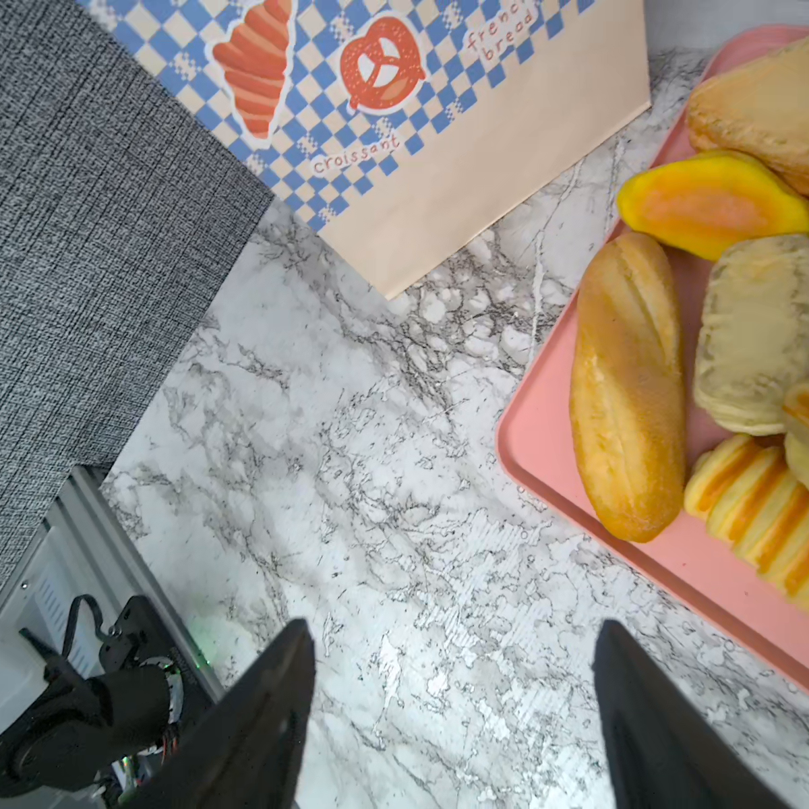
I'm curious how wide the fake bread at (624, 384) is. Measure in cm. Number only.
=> 6.9
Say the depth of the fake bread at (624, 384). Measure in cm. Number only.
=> 27.6
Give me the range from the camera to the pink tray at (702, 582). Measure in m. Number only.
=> 0.278
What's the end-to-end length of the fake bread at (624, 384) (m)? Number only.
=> 0.194
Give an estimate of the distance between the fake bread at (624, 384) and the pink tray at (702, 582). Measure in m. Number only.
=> 0.124
